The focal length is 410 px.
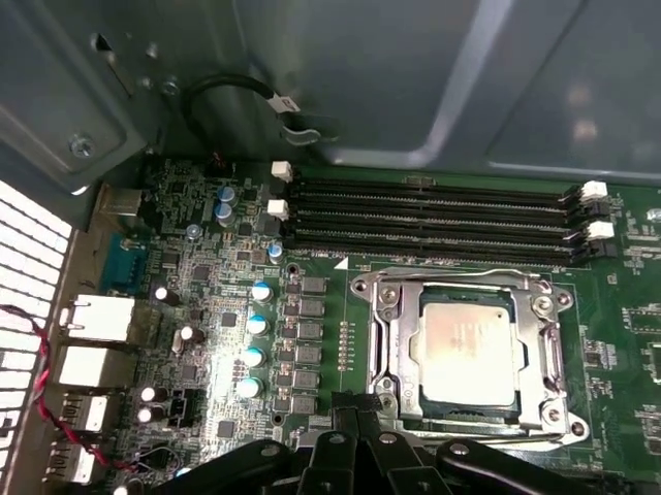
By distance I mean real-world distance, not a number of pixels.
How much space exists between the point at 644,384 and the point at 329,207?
0.161m

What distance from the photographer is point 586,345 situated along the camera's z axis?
0.182 meters

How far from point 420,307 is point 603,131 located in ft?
0.358

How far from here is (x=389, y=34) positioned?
0.455ft

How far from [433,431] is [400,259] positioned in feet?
0.252

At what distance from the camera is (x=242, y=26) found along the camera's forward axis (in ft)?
0.456

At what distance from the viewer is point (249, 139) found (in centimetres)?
19.6

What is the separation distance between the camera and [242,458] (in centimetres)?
9.9

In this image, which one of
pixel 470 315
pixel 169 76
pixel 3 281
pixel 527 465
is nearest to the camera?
pixel 527 465

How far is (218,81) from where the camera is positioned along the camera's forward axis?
0.508 feet

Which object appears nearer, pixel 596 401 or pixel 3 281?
pixel 3 281

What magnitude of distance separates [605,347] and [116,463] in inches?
8.15

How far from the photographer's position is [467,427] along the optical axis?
6.65 inches

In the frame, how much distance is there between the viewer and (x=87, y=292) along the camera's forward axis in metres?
0.169

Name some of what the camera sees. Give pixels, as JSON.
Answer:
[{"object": "wire bar", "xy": [496, 272]}]

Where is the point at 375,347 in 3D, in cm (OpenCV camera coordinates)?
(1.9, 4.1, 17.7)

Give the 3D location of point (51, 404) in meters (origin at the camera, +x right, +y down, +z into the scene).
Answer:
(-0.106, 0.058, 0.153)

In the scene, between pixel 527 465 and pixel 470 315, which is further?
pixel 470 315
